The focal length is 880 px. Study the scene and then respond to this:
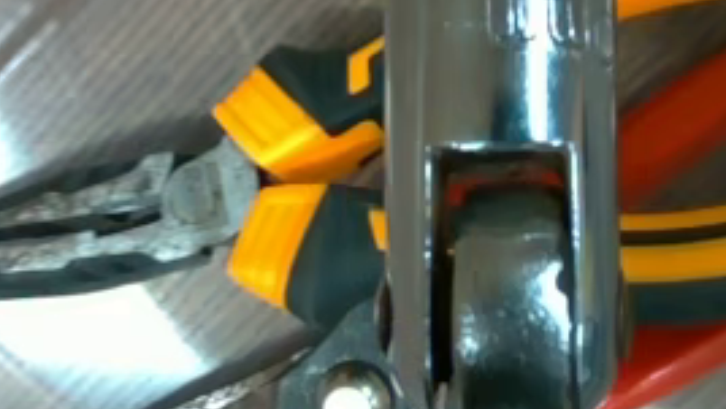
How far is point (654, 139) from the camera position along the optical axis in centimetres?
13.7

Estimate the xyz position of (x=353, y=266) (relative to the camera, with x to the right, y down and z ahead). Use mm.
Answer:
(-1, 9, 134)

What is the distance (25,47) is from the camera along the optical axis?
16.0 cm

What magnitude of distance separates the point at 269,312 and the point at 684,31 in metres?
0.090

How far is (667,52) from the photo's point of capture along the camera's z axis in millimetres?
147

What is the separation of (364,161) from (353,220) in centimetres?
1.1

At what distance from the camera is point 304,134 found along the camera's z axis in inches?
5.40

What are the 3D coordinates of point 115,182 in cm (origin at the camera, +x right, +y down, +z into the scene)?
(-3.9, -0.4, 15.1)

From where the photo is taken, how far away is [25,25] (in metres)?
0.159

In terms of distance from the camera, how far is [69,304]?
0.563 ft

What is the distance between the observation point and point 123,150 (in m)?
0.163

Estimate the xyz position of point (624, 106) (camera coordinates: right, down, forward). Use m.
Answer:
(0.046, -0.017, 0.151)

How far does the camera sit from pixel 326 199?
0.134 metres

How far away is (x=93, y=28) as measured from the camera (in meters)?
0.158
